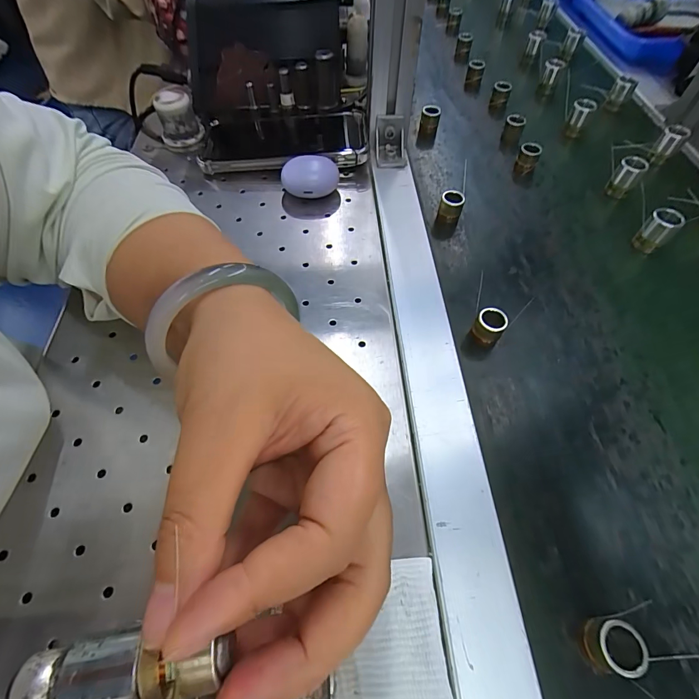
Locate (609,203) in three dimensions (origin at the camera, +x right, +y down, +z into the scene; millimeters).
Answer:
(259, -146, 376)

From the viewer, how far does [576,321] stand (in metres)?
0.290

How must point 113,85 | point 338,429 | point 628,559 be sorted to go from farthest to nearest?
point 113,85 → point 628,559 → point 338,429

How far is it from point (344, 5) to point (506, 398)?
0.451m

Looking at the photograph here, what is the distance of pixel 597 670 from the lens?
6.95 inches

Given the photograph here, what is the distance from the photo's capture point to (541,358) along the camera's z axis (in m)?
0.270

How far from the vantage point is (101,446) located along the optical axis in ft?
0.760

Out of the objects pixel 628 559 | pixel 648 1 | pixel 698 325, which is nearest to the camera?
pixel 628 559

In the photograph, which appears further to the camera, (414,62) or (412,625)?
(414,62)

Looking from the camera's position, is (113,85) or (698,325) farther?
(113,85)

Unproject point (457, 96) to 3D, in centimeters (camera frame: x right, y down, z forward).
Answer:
(13.7, -32.0, 47.5)

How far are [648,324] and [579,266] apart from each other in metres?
0.070

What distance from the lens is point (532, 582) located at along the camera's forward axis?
0.196 m

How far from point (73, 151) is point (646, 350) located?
15.80 inches

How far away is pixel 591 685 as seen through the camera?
175mm

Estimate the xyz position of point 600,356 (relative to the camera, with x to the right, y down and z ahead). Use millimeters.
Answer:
(182, 5, 273)

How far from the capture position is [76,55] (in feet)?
2.060

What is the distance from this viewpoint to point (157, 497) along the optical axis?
0.214 metres

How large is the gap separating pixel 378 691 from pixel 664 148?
51.5 centimetres

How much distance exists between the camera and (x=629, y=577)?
0.197 m

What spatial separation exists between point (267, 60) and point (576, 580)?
0.481 m

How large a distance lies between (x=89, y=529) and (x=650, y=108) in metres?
0.683

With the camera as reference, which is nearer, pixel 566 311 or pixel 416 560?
pixel 416 560
